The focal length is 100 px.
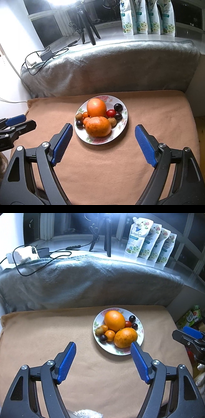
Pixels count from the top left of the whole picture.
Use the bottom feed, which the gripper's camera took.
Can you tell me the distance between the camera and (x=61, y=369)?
0.067 m

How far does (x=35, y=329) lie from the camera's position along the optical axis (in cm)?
29.7

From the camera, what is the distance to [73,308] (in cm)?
36.8

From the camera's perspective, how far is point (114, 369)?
26.1 cm

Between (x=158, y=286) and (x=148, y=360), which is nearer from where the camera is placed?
(x=148, y=360)

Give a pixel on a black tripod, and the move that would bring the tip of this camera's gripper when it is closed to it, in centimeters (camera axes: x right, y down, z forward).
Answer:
(107, 236), offset (1.7, -32.2, 13.6)

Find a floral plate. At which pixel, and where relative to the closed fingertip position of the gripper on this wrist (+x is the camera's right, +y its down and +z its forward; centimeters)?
[140,330], offset (13.7, 1.3, 19.9)

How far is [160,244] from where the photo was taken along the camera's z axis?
0.323 m

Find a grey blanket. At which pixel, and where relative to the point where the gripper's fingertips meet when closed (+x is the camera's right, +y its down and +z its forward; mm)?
[89,281], offset (-39, -141, 147)

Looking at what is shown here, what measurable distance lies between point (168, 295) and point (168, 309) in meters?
0.149

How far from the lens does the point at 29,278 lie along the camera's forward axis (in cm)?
22.2

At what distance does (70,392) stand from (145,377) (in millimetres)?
249

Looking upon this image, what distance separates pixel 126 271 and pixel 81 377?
1.137 feet

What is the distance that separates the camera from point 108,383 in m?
0.230

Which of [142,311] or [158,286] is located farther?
[142,311]

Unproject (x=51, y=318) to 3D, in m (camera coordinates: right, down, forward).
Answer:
(-0.192, 0.012, 0.334)

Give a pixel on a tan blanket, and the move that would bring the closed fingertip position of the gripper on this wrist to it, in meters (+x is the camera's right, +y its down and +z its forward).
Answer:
[42, 339], offset (-0.209, 0.043, 0.152)

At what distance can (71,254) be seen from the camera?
11.87 inches

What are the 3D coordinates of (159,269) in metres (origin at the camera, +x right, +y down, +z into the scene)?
(0.233, -0.192, 0.319)

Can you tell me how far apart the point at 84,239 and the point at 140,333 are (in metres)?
0.784
